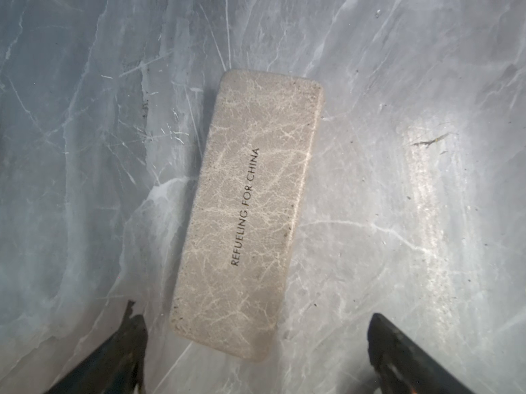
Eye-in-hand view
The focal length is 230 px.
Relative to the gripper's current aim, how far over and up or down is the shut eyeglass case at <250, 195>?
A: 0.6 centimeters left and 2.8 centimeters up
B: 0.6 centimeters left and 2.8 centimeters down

A

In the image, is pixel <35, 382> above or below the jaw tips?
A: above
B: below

B

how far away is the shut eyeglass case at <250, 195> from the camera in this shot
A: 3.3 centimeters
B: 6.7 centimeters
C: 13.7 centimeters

C

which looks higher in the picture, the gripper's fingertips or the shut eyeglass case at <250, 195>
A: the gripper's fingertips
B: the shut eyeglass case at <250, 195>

B

